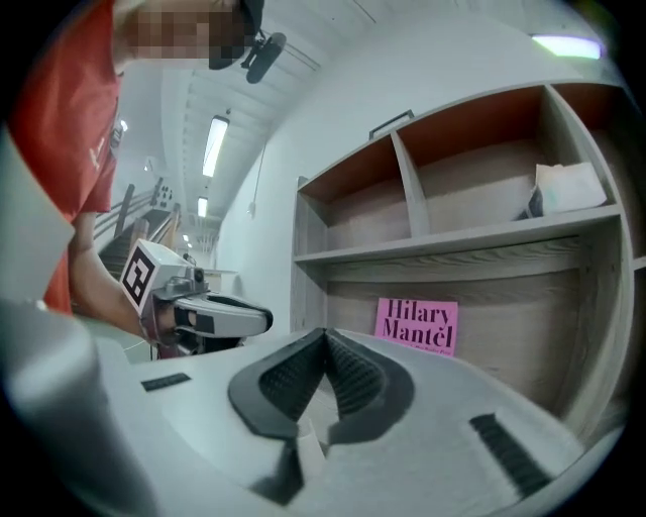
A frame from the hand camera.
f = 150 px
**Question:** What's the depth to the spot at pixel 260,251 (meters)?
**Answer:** 1.054

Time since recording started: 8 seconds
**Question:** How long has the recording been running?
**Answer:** The recording has been running for 8 seconds.

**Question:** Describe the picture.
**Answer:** A gripper with black fingers faces a wooden shelf unit with a pink Hilary Mantel book on it, while a person in a red shirt and dark cap stands at the left.

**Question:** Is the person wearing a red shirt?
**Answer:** Yes, a red shirt.

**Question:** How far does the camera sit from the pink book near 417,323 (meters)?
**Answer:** 0.250

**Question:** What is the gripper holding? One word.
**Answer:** Nothing

